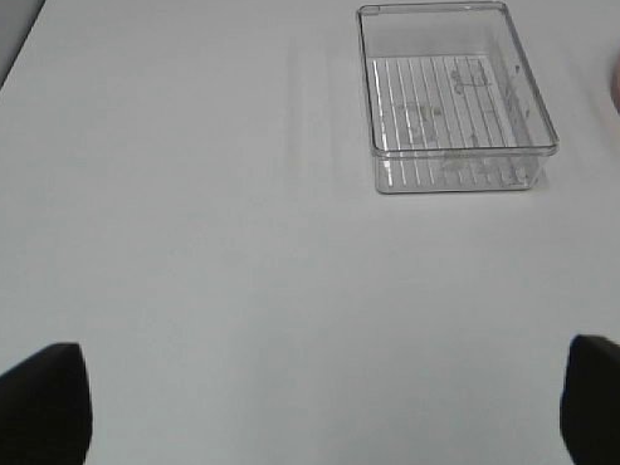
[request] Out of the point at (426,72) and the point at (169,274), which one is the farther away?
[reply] The point at (426,72).
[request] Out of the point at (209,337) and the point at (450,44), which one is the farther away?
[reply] The point at (450,44).
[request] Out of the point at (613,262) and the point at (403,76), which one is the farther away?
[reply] The point at (403,76).
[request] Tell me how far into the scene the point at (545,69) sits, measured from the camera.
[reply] 0.565 m.
